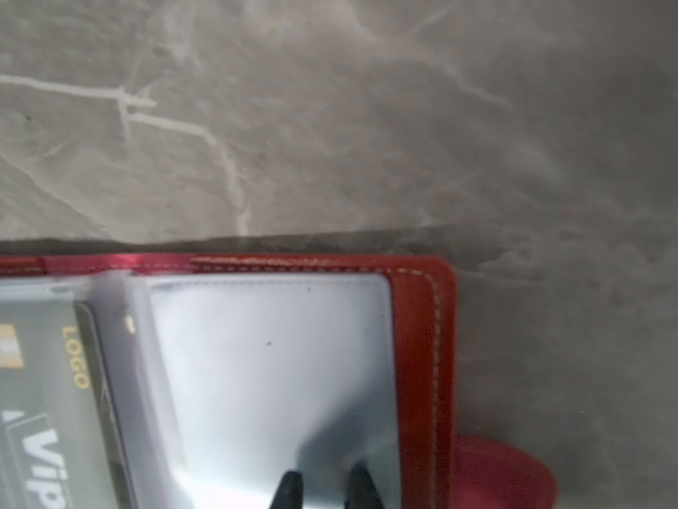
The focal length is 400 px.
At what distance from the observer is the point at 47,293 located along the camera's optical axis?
0.09 m

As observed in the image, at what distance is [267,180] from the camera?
8.1 cm

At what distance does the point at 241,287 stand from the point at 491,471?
0.215 feet

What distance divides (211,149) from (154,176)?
1.5 cm

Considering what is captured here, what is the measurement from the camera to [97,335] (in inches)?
3.45

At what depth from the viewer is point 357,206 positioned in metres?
0.08

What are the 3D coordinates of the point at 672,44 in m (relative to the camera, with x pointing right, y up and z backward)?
(0.052, 0.030, -0.066)

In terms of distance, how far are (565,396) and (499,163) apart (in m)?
0.05

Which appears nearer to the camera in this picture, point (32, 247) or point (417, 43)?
point (417, 43)

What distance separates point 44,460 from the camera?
9.7 cm

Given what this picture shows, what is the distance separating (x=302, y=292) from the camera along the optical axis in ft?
0.27

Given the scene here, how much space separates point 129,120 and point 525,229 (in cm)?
8.2

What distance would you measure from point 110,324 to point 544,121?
9.8 cm

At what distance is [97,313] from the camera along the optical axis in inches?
3.46

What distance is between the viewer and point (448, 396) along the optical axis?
0.08 meters

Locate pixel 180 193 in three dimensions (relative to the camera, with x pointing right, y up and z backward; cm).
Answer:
(-3.5, 1.2, -8.4)

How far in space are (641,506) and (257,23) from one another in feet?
0.39

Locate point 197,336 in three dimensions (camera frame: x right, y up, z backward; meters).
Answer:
(-0.033, -0.018, -0.089)

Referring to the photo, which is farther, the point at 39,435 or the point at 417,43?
the point at 39,435

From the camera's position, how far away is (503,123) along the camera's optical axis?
0.237 feet
